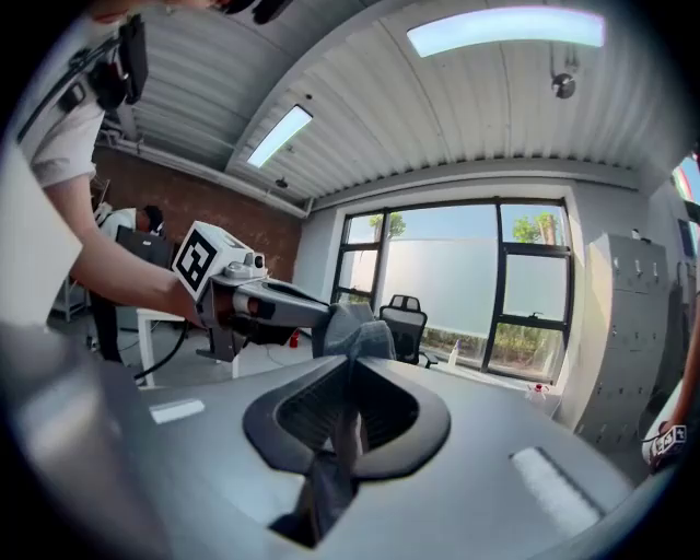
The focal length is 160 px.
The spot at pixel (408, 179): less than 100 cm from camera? no
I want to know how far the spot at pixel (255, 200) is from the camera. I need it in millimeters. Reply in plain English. The spot at pixel (255, 200) lies at roughly 2609 mm from the camera.
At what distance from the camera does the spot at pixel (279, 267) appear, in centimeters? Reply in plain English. Along the camera's viewing axis, the spot at pixel (279, 267) is 315.2 cm out.
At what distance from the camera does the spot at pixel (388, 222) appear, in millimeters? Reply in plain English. The estimated depth of the spot at pixel (388, 222) from the camera is 2524 mm.
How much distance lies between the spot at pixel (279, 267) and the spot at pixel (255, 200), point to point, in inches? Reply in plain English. The distance of the spot at pixel (279, 267) from the spot at pixel (255, 200) is about 54.0 in.
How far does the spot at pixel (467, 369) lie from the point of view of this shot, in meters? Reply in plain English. The camera is separated from the spot at pixel (467, 369) by 1.498 m.
